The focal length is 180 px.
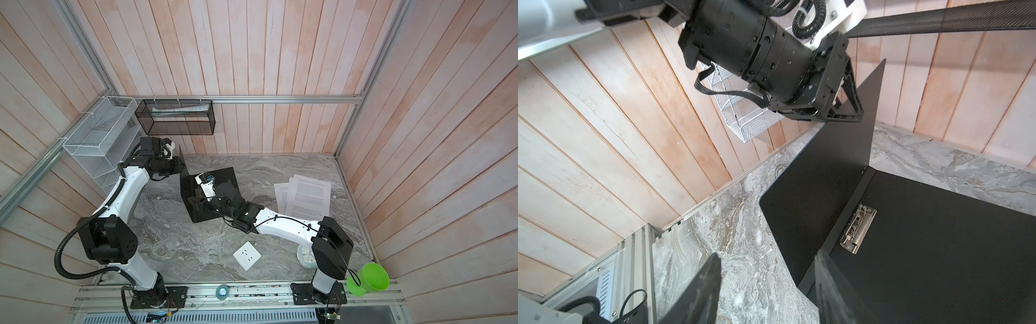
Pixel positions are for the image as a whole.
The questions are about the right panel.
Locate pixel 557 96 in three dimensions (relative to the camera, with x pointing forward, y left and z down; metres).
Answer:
(0.348, 0.400, -0.113)

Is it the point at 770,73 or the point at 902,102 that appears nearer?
the point at 770,73

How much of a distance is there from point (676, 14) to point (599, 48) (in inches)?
13.80

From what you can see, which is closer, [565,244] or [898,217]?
[898,217]

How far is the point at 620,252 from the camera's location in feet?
1.61

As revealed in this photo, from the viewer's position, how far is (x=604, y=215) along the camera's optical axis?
0.47 metres

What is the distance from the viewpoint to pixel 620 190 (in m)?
0.47

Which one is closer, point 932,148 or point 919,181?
point 919,181

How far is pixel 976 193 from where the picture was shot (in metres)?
0.34

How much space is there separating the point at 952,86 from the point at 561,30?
61.1 centimetres

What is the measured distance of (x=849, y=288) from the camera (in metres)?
0.07

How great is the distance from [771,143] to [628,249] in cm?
51.0

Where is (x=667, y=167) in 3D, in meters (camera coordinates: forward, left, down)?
(0.507, 0.271, 0.021)

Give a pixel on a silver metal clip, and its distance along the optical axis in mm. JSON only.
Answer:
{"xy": [859, 228], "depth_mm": 351}

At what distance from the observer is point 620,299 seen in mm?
392

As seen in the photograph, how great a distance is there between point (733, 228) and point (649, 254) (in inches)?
8.87

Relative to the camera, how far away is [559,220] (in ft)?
1.40

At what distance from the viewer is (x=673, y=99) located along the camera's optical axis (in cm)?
45.1
